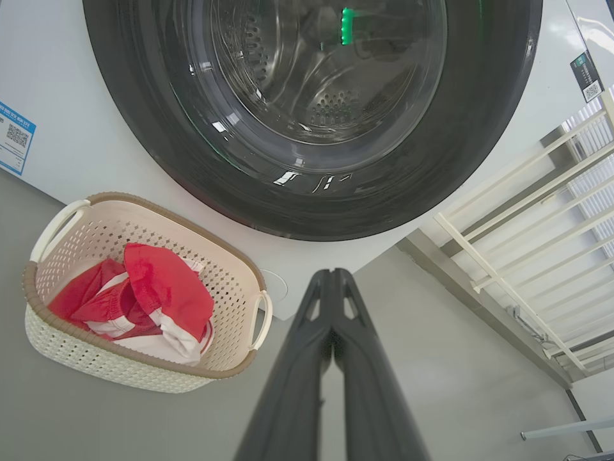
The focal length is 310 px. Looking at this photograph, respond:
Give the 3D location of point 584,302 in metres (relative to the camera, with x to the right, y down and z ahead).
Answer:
(1.721, 0.454, 1.761)

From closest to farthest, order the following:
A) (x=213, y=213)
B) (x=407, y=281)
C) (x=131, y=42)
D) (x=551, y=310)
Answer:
(x=131, y=42) → (x=213, y=213) → (x=407, y=281) → (x=551, y=310)

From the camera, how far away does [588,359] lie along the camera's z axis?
210.1 cm

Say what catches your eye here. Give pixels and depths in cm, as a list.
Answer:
- door (315, 84): 42.3 cm

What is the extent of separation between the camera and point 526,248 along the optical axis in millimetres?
1576

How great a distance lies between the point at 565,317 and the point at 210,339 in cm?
230.9

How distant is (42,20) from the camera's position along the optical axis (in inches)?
14.18

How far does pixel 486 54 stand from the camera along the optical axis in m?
0.313

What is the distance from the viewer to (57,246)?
0.385 m

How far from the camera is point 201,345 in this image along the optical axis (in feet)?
1.610

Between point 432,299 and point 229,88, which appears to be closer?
point 229,88

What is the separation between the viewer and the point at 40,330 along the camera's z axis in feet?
1.192

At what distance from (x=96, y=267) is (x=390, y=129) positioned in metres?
0.454

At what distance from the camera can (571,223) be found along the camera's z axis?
56.62 inches

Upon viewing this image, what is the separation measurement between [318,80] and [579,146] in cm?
144.8

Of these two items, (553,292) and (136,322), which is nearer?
(136,322)

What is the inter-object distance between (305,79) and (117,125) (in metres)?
0.258

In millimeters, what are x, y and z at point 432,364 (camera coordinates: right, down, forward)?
(422, 454, 1032)
